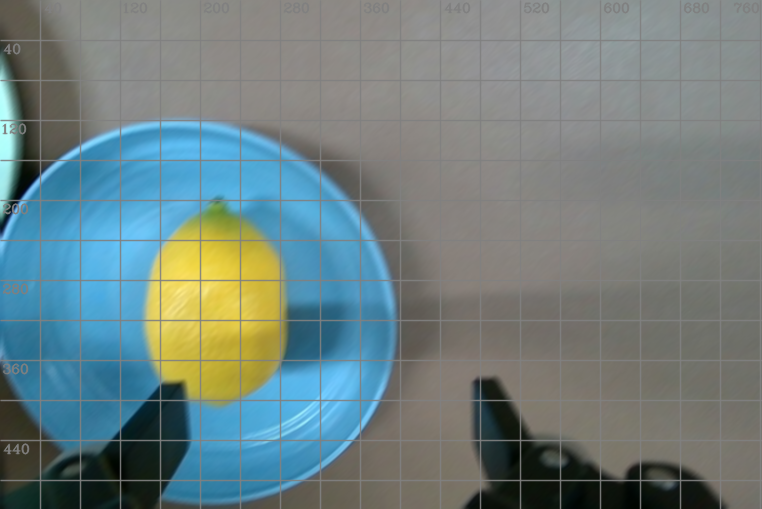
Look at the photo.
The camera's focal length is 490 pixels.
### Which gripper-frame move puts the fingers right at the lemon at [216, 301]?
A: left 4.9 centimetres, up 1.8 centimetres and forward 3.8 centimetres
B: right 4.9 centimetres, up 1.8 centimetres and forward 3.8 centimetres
A

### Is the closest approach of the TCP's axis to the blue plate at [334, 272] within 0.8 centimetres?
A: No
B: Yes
A

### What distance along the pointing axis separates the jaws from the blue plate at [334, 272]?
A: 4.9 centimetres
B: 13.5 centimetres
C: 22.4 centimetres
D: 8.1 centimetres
D

